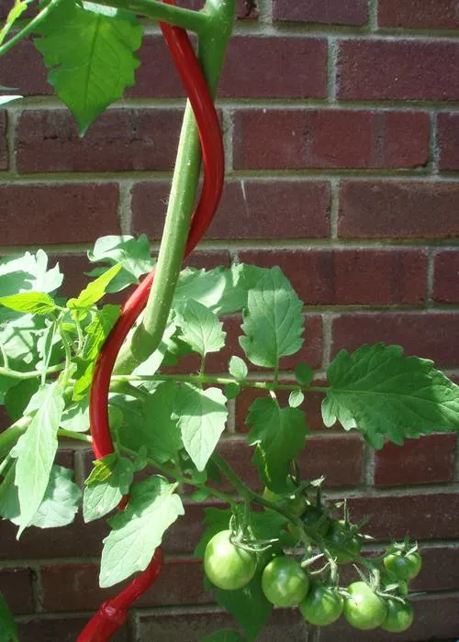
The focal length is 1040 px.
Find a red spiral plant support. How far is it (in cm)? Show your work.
Location: (141, 293)
Endpoints: (95, 637), (173, 0)
Apparent size = √((173 - 95)² + (637 - 0)²) = 642 px
Physical size ≈ 43.3 cm
Depth = focal length × physical size / apparent size = 1040 × 43.3 / 642 = 70.1 cm
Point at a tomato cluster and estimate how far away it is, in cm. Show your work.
Location: (319, 582)
Endpoints: (209, 542), (406, 592)
Apparent size = √((406 - 209)² + (592 - 542)²) = 203 px
Physical size ≈ 14.6 cm
Depth = focal length × physical size / apparent size = 1040 × 14.6 / 203 = 74.8 cm
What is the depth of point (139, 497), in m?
0.759
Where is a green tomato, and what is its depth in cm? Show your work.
Location: (229, 562)
Endpoints: (211, 539), (244, 585)
Apparent size = √((244 - 211)² + (585 - 539)²) = 57 px
Physical size ≈ 4.0 cm
Depth = focal length × physical size / apparent size = 1040 × 4.0 / 57 = 73.0 cm
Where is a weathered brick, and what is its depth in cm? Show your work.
Location: (246, 209)
Endpoints: (132, 209), (329, 211)
Apparent size = √((329 - 132)² + (211 - 209)²) = 197 px
Physical size ≈ 21.6 cm
Depth = focal length × physical size / apparent size = 1040 × 21.6 / 197 = 114.0 cm
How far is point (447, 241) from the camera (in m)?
1.181
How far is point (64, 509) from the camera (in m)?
0.861
